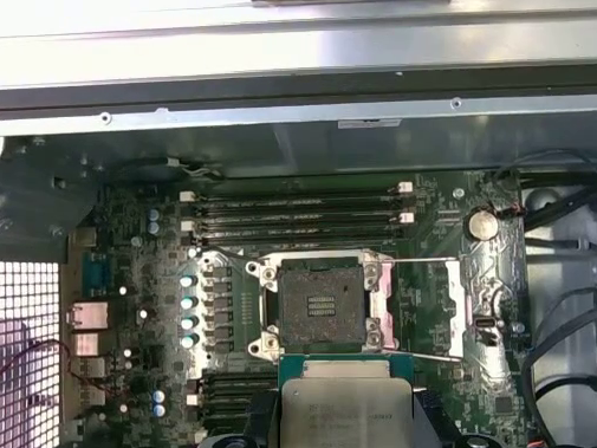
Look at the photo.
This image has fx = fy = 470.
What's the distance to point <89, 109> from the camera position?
18.9 centimeters.
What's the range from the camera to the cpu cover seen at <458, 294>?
31.8 centimeters.
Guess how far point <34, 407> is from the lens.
26.9 centimeters.
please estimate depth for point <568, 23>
34.9 centimeters.
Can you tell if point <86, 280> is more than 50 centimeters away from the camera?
No.
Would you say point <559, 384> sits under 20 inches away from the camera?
Yes.
